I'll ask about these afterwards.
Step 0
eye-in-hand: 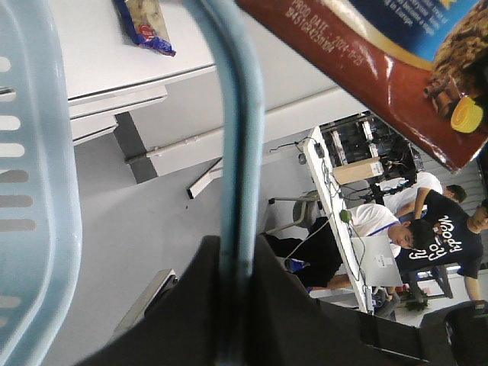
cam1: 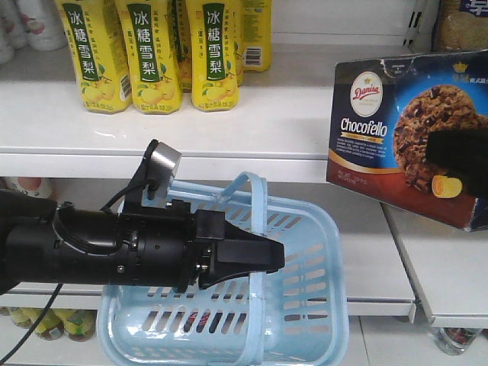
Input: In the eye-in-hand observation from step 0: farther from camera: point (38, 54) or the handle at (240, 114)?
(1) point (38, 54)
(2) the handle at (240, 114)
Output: (1) point (38, 54)
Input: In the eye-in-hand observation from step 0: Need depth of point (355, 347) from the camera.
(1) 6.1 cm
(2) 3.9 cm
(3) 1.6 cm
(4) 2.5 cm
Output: (1) 6.1 cm
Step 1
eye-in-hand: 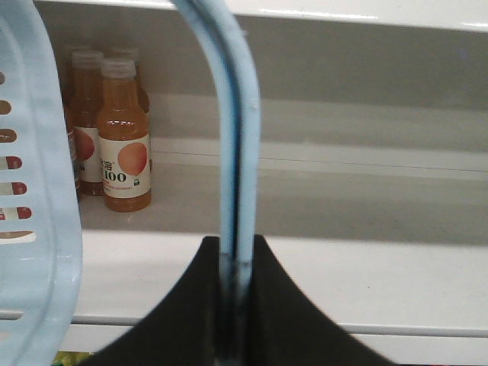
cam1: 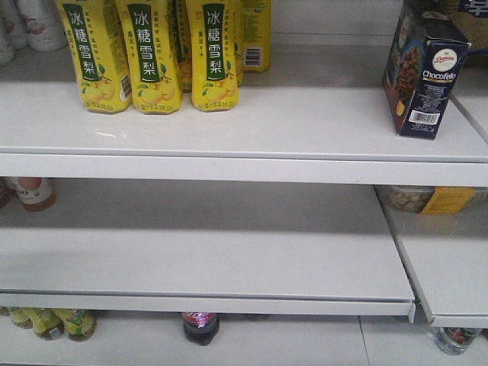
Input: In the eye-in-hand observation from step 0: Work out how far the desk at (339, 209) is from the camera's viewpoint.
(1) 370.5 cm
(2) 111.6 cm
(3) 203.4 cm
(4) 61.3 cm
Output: (3) 203.4 cm
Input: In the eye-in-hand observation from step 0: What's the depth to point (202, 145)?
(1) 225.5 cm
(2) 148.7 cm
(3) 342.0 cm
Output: (2) 148.7 cm
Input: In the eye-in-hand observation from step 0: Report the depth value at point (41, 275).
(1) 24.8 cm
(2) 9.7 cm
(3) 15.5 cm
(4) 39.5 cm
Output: (1) 24.8 cm
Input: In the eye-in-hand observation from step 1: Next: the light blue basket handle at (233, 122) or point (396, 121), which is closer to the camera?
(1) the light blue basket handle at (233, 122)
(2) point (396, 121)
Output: (1) the light blue basket handle at (233, 122)
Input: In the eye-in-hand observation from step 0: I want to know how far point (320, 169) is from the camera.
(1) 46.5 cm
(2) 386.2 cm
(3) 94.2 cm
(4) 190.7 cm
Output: (4) 190.7 cm
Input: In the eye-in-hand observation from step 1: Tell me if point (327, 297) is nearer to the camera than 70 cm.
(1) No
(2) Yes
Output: (2) Yes
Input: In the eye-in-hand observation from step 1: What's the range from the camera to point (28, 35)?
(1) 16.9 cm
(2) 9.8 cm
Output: (1) 16.9 cm
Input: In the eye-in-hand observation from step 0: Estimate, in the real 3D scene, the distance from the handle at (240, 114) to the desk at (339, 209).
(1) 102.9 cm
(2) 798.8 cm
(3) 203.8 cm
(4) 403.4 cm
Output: (3) 203.8 cm
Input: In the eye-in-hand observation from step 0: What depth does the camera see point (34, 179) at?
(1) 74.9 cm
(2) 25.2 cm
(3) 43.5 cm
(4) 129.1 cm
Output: (2) 25.2 cm
